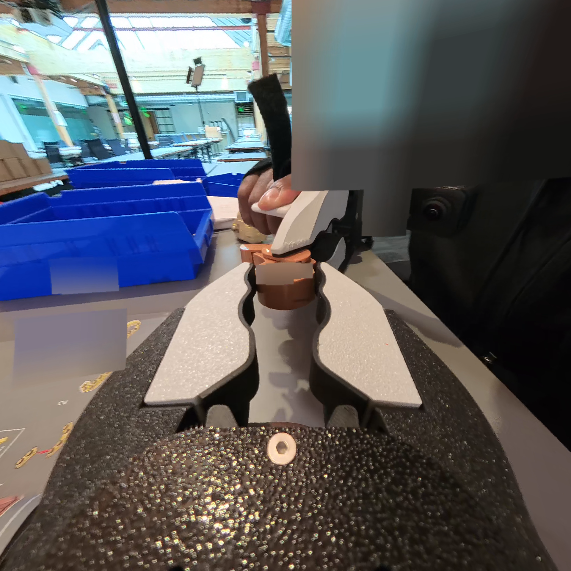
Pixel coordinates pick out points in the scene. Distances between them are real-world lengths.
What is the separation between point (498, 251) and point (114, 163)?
38.09 inches

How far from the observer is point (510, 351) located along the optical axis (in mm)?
203

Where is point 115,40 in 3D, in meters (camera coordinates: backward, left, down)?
(-1.093, 0.777, -1.119)

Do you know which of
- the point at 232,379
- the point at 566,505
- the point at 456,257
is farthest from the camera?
the point at 456,257

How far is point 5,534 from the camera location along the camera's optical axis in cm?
10.2

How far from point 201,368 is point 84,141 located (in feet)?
17.363

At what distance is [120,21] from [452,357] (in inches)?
293.90

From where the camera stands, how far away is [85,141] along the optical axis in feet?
12.106

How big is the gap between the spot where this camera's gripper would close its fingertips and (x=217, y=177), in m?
0.991

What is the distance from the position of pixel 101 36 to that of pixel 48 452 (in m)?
7.480

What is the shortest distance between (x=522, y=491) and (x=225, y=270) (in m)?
0.359

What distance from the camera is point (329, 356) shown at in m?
0.073

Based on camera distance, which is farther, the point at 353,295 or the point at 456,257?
the point at 456,257

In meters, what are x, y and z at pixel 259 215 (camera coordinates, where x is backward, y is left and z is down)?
(-0.213, 0.023, -0.062)

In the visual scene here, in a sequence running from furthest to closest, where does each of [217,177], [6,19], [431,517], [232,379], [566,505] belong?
[6,19] → [217,177] → [566,505] → [232,379] → [431,517]

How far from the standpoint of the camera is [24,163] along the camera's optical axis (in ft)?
6.639

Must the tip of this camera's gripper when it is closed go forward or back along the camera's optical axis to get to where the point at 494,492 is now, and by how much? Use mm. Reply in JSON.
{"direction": "back", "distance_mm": 96}

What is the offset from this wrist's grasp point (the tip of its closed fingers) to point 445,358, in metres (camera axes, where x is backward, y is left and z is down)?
(-0.076, -0.147, 0.078)

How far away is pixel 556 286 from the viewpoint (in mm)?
180

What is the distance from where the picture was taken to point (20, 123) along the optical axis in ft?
16.103

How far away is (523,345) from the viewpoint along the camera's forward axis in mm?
193

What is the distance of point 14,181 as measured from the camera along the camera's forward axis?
1.818m

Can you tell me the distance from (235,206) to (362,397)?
55.9 cm

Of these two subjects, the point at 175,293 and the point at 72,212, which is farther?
the point at 72,212

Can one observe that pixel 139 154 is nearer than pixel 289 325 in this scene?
No

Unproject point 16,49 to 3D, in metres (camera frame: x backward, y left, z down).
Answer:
(-4.423, 4.961, -4.352)

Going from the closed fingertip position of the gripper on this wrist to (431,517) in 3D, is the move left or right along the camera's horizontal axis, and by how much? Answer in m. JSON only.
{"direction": "right", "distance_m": 0.025}
